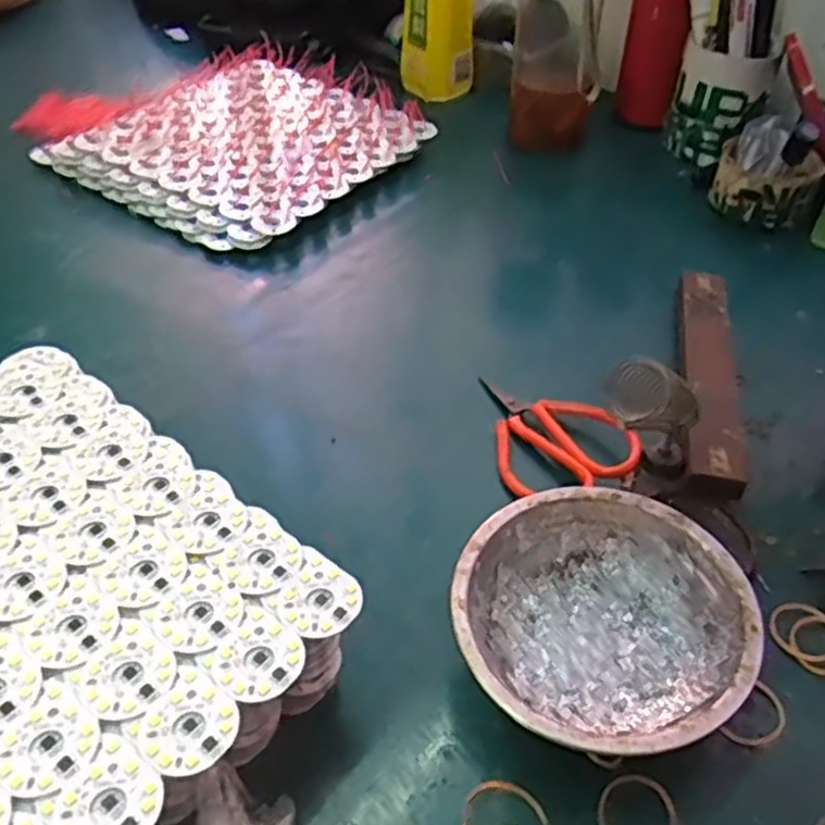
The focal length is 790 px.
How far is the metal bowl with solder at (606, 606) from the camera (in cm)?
34.9
